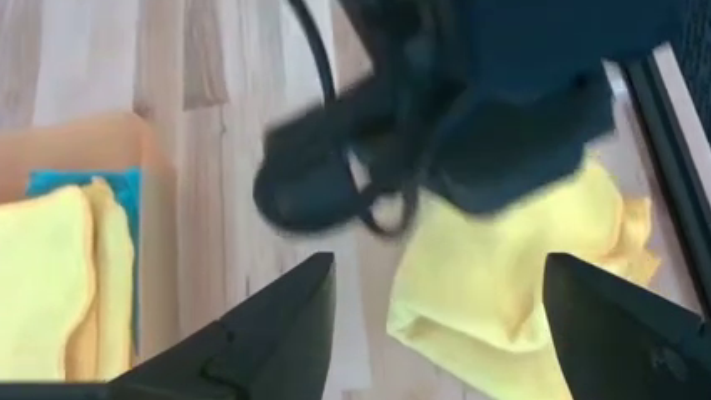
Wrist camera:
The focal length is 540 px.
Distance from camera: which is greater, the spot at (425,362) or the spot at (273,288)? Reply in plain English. Checking the spot at (425,362) against the spot at (273,288), the farther from the camera turns out to be the spot at (425,362).
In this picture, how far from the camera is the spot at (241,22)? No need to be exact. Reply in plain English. The spot at (241,22) sits 48 cm from the camera.
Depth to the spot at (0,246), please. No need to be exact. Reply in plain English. The spot at (0,246) sits 39 cm from the camera.
